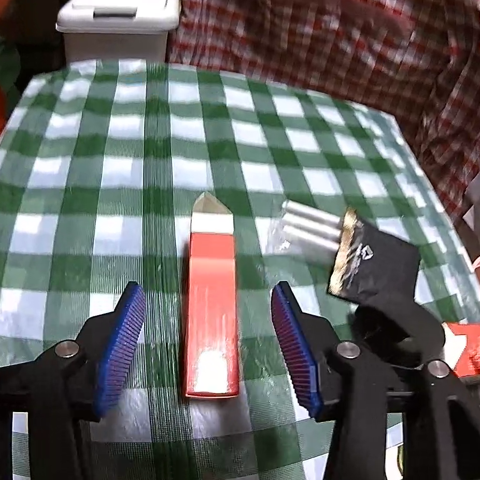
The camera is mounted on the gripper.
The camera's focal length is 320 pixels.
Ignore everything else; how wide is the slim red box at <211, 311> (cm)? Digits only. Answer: 2.7
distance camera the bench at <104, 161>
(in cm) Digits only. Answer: 24.4
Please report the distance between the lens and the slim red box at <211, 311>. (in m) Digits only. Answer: 0.153
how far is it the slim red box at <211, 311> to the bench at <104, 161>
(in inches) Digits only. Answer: 6.0
